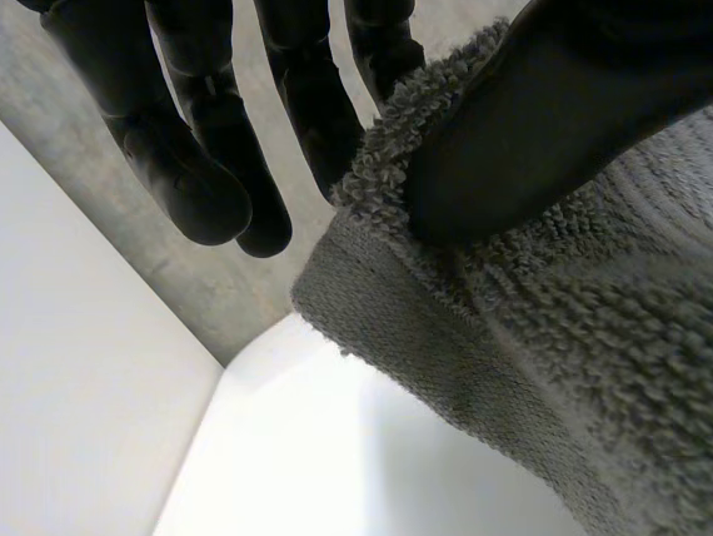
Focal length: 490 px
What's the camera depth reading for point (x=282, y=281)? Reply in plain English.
I'd estimate 57.7 centimeters.

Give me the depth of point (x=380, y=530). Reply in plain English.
20.8 centimeters, roughly.

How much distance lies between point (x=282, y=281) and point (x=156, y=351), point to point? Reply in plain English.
Looks like 15.6 centimeters.

